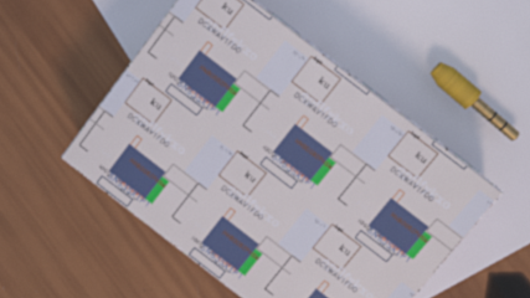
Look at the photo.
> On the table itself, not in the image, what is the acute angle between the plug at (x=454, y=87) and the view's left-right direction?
approximately 41 deg
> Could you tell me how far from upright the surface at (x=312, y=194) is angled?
approximately 90 deg
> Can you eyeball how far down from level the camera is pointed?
approximately 80 deg
